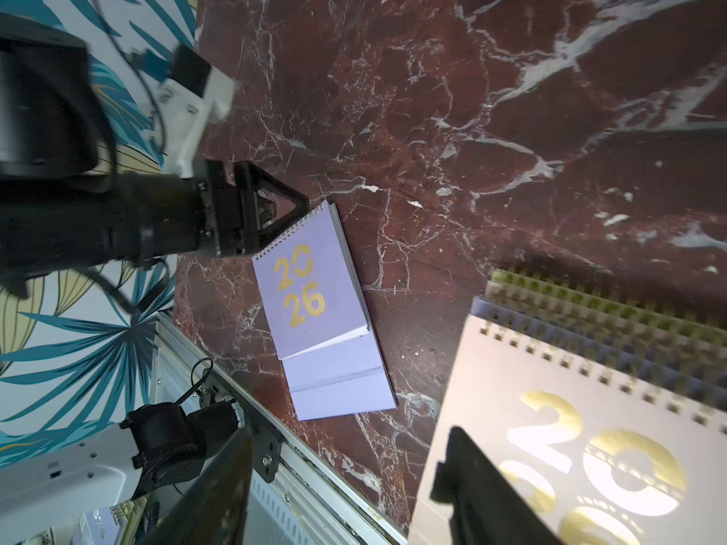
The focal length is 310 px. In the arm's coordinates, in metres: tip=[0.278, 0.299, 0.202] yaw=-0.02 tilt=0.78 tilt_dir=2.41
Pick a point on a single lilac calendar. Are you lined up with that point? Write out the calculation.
Single lilac calendar: pixel (320, 307)
Spot straight below the gripper: (467, 357)
Offset right in the picture ≈ -0.179 m
Offset up in the picture ≈ 0.012 m
Picture right, in the arm's axes = (cos(yaw), sin(yaw)) = (cos(-0.02), sin(-0.02)) = (1.000, -0.020)
Picture up, in the arm's axes = (-sin(yaw), cos(yaw)) = (0.020, 1.000)
Move = offset right × picture right + offset up × picture up = -0.179 × (1.000, -0.020) + 0.012 × (0.020, 1.000) = (-0.179, 0.016) m
New position = tip + move = (0.278, 0.299) + (-0.179, 0.016) = (0.099, 0.315) m
Length of the move = √((-0.179)² + 0.016²) = 0.180 m
Lined up (within 0.02 m)? 0.180 ≥ 0.02, so no
